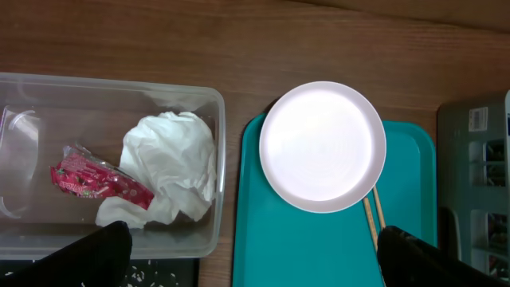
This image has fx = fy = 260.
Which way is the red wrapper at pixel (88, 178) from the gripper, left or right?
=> left
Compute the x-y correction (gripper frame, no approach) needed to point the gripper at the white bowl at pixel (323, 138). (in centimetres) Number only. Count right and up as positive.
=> (10.1, -9.0)
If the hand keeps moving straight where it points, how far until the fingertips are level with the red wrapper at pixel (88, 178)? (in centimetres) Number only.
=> 20.2
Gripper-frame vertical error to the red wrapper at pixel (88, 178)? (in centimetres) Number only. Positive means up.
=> -11.0
